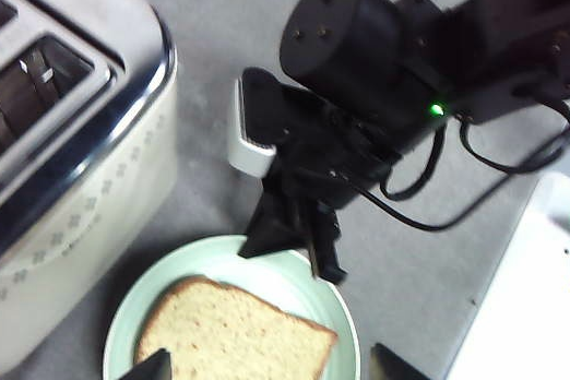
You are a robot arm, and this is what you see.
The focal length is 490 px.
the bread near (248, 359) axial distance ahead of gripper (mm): 229
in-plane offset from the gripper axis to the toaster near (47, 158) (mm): 114 left and 22 up
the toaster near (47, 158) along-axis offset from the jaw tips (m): 0.145
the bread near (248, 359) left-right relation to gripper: left
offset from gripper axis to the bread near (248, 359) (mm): 20 left and 154 down
